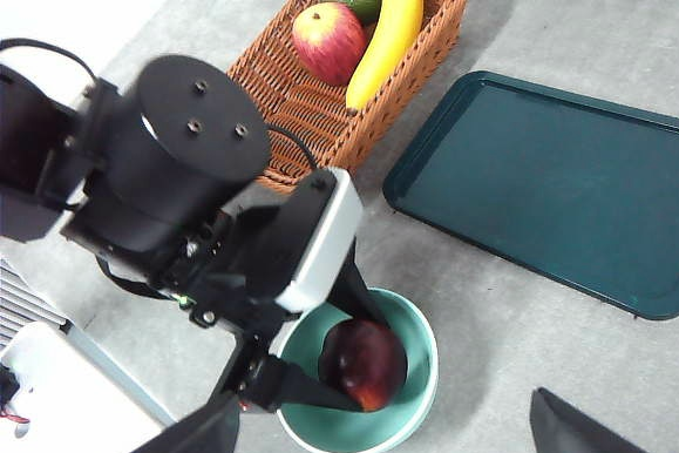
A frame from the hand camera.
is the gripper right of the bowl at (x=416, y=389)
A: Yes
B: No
B
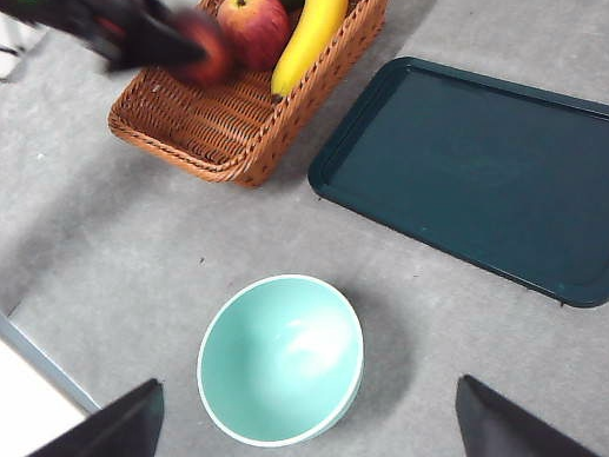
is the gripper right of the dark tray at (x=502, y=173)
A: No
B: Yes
A
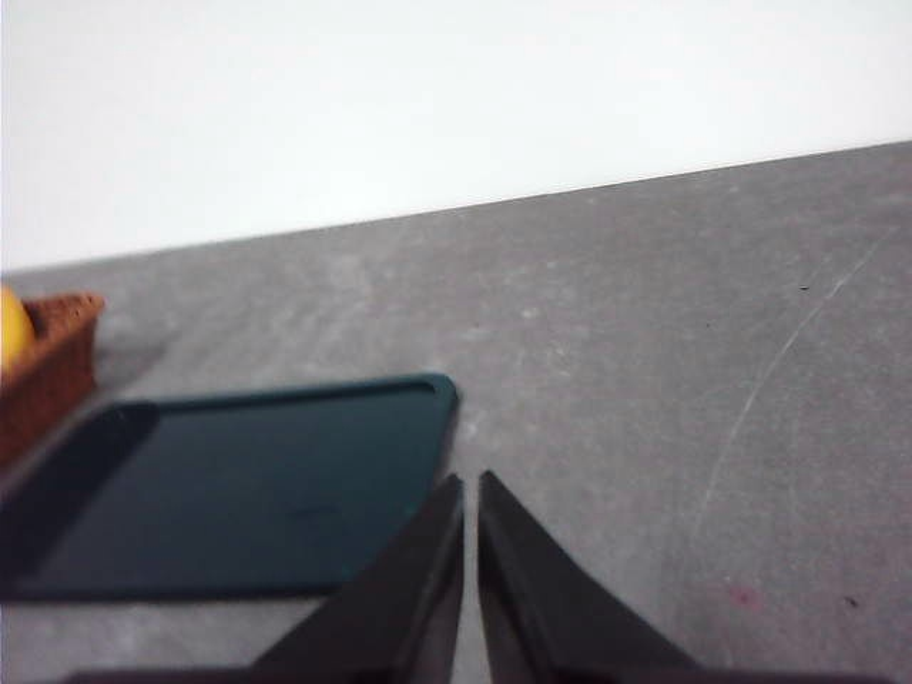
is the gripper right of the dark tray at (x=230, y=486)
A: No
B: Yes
B
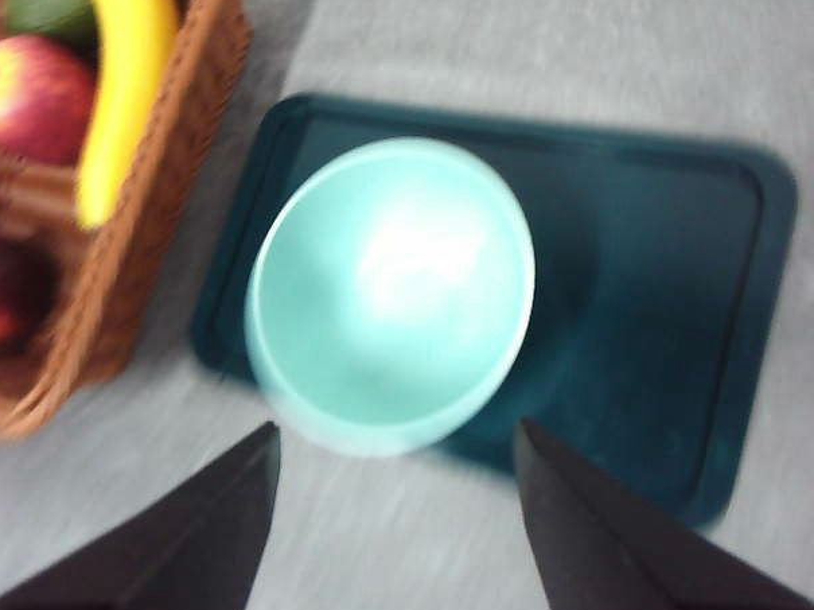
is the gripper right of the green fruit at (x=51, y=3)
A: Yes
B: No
A
